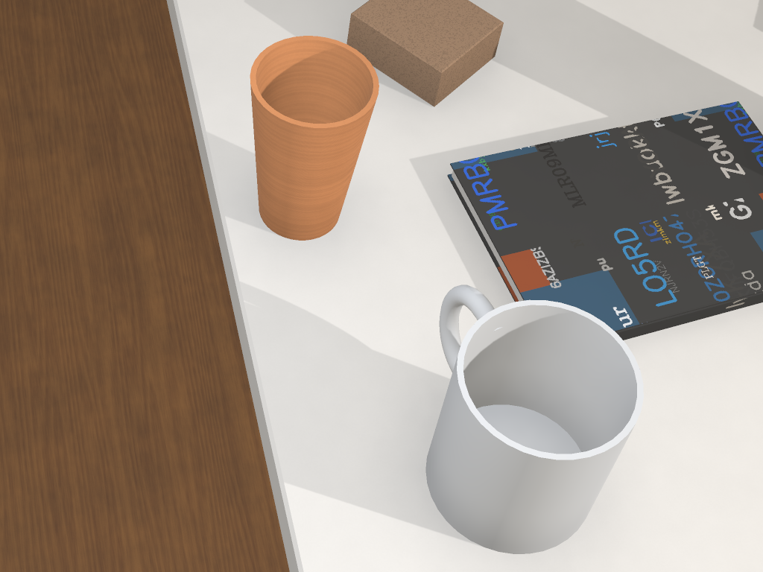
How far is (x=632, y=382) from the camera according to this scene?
0.63 m

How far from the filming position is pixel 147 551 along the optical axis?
5.188 ft

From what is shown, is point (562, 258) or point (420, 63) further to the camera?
point (420, 63)

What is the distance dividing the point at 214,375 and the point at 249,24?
3.031ft

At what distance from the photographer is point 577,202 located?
2.605 feet

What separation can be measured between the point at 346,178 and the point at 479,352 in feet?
0.44

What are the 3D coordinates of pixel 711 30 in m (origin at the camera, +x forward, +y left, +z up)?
(0.918, -0.222, 0.172)

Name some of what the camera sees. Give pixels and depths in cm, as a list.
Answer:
- book (628,218): 79.1 cm
- mug (538,404): 70.7 cm

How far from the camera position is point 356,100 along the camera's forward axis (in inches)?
28.69

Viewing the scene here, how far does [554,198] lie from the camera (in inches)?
31.24

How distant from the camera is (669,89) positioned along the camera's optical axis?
2.879 feet

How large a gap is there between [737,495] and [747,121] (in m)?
0.26

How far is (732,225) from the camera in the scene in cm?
79.8

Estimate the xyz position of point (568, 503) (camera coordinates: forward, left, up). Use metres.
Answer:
(0.630, -0.086, -0.100)

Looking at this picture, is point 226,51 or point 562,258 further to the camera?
point 226,51

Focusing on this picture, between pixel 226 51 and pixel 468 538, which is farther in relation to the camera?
pixel 226 51

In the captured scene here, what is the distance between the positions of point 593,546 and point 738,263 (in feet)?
0.67

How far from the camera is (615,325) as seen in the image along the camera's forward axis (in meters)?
0.74
